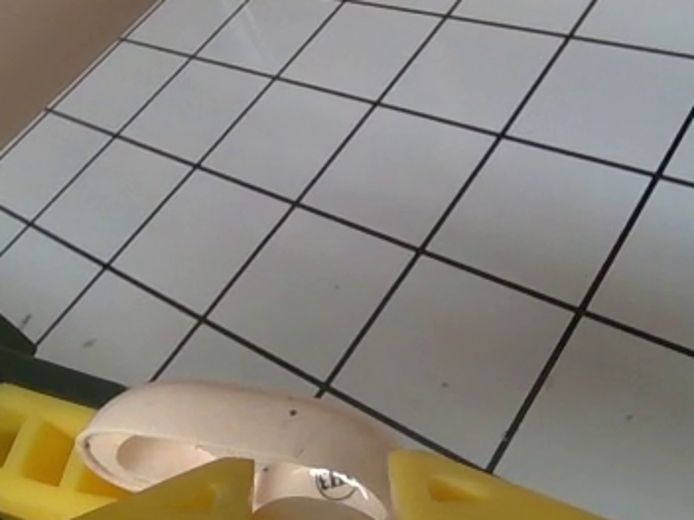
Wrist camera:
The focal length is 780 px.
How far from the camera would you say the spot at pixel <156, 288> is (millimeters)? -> The spot at pixel <156, 288> sits about 511 mm away.
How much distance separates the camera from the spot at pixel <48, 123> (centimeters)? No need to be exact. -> I'd estimate 67 cm.
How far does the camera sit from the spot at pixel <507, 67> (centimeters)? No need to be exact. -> I'd say 54 cm.
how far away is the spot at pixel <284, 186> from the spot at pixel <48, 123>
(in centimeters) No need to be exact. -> My estimate is 27 cm.
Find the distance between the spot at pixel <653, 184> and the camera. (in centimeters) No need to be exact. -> Close to 45 cm.
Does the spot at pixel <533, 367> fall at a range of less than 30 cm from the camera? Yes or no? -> No
